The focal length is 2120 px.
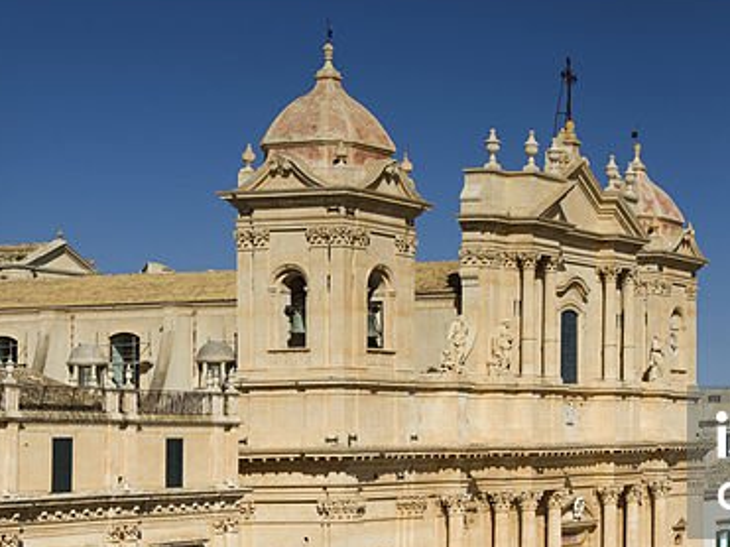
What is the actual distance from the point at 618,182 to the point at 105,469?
79.1 feet

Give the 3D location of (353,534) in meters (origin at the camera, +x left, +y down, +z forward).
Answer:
(0.27, 6.07, 49.31)

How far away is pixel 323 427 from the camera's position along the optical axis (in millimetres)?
48913

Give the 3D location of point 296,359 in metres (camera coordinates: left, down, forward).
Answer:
(1.60, 2.00, 49.50)

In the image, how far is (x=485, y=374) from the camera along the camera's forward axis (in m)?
54.0

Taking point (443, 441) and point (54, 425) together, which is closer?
point (54, 425)

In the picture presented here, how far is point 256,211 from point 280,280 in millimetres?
1706

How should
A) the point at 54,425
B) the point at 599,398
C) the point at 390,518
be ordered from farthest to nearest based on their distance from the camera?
the point at 599,398
the point at 390,518
the point at 54,425

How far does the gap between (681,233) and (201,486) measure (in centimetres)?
2457

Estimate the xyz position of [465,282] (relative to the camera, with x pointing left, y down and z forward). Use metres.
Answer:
(-2.58, 0.23, 54.26)

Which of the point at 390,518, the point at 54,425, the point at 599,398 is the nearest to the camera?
the point at 54,425

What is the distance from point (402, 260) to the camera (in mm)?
51262

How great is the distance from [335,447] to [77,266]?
68.0 ft

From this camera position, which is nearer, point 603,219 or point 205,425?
point 205,425

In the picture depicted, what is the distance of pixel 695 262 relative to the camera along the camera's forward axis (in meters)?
67.1

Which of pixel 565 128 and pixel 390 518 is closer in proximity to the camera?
pixel 390 518

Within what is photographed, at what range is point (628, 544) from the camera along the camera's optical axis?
6134 centimetres

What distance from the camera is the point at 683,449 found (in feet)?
212

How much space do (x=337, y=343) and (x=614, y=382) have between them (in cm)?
1396

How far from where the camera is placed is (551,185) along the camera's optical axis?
183ft

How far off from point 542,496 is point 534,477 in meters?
1.01

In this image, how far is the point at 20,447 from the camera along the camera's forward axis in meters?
41.2

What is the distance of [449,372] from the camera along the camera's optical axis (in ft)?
173
